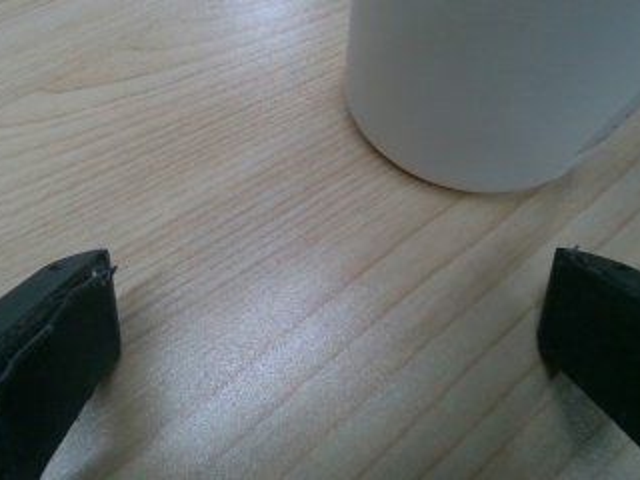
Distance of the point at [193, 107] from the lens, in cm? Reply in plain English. Measured from the camera, the point at [193, 107] is 12.1 cm away.
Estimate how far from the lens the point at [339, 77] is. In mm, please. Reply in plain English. The camera is separated from the point at [339, 77] by 131 mm.
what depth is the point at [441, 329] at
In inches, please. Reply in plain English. The estimated depth of the point at [441, 329] from the camera is 3.8 in.
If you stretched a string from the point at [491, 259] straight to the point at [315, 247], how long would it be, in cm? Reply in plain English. Taking depth into account, the point at [491, 259] and the point at [315, 247] are 4.2 cm apart.
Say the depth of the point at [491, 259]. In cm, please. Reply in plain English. Measured from the camera, the point at [491, 259] is 10.6 cm away.
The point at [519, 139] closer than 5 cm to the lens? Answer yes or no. no
